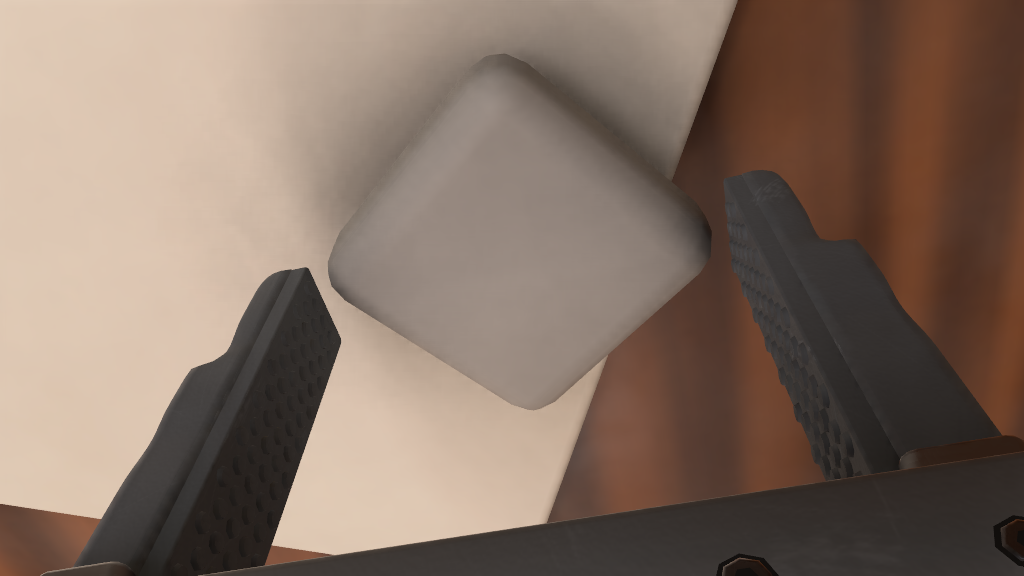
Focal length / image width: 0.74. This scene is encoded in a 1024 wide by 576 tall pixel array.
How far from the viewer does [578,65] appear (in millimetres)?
153

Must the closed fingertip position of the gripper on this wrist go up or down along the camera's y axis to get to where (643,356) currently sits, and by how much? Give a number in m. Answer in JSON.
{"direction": "down", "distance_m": 0.023}

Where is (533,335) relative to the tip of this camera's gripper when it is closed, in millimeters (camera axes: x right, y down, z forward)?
(3, 14, 1)

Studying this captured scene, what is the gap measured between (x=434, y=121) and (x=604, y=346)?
5.7 centimetres

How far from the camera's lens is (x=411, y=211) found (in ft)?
0.462

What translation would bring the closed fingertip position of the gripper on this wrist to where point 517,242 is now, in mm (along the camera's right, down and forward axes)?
(0, -4, -11)

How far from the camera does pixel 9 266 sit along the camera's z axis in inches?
7.16

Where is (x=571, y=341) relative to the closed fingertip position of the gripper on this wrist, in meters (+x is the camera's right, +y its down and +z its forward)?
(0.011, 0.016, 0.001)

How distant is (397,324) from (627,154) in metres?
0.057

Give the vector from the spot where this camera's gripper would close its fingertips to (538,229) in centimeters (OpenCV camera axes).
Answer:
(0.4, -0.6, -1.3)

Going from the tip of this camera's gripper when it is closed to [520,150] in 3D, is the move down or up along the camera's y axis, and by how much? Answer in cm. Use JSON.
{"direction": "up", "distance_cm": 1.9}

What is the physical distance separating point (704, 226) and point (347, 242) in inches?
2.74

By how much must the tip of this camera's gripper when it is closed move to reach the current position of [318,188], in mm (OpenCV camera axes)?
(-44, -17, 15)

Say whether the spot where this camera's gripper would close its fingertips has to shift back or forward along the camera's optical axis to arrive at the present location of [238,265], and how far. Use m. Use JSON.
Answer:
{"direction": "forward", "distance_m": 0.026}

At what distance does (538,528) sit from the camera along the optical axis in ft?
0.225

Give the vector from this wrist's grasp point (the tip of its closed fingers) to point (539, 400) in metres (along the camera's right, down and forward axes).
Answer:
(0.005, 0.029, 0.011)

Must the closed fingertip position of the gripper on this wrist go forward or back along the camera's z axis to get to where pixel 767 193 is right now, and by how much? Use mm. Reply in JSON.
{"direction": "back", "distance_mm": 22}

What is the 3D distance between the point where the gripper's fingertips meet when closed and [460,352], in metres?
0.022

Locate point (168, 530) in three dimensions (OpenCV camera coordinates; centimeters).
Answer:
(-4.5, 3.2, 10.0)

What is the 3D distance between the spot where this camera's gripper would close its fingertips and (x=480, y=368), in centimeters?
2.4
